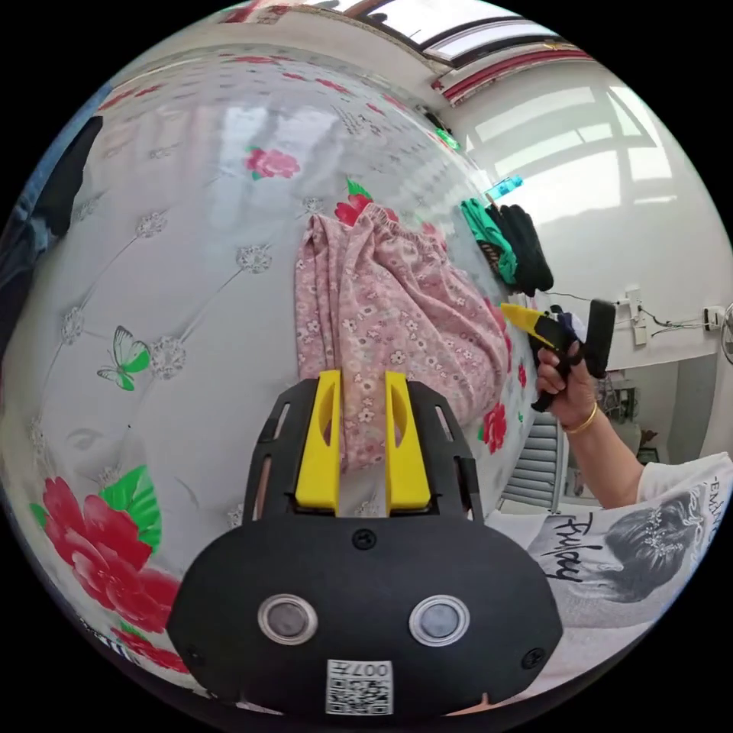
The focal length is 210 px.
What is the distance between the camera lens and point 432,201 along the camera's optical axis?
19.26 inches

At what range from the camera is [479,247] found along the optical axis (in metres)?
0.623

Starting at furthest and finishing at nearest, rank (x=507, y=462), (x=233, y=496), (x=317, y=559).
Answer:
1. (x=507, y=462)
2. (x=233, y=496)
3. (x=317, y=559)

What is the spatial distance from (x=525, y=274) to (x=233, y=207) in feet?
2.789

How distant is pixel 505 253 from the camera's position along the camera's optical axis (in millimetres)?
573

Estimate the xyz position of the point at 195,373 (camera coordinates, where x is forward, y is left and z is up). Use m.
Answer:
(0.167, 0.171, -0.001)

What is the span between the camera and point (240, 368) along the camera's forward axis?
0.635 ft

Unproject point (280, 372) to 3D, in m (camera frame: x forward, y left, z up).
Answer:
(0.218, 0.096, 0.000)

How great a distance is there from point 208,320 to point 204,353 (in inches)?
1.36

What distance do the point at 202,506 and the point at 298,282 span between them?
267 mm

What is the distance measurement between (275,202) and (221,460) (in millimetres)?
330

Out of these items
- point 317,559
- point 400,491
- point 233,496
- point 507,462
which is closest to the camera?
point 317,559

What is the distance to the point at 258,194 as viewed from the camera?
0.212 m

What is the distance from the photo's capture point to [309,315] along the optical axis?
0.232 metres

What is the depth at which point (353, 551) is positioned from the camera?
0.141 feet

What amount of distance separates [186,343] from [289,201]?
0.239 meters

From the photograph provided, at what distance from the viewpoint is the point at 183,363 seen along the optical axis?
0.161 meters

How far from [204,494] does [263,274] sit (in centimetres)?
24.6

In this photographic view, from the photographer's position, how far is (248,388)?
0.197 metres

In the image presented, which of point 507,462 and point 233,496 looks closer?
point 233,496

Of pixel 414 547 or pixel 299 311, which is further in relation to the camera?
pixel 299 311

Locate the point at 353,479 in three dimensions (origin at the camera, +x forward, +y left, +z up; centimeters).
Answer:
(24.6, 2.1, -13.2)

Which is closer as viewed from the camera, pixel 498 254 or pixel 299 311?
pixel 299 311
